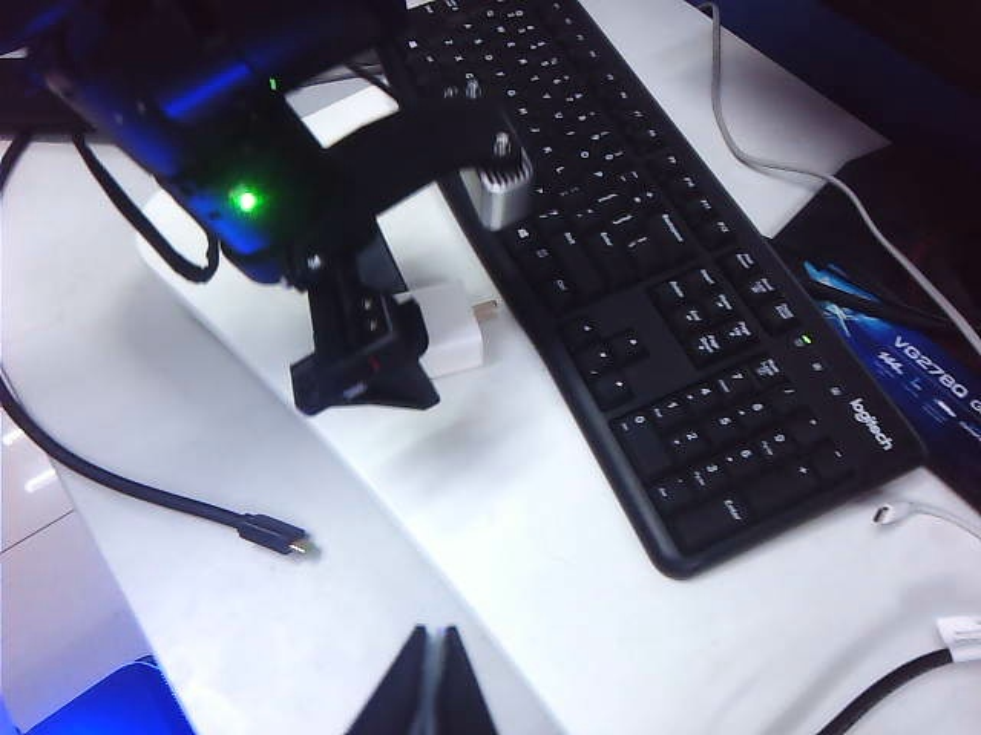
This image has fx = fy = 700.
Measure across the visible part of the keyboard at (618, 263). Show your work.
Physical size ≈ 15.0 cm
Edge pixels: (519, 320), (731, 200)
Size in the image = √((731 − 519)² + (320 − 200)²) = 244 px
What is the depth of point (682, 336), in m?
0.38
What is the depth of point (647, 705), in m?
0.32
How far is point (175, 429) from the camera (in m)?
0.41
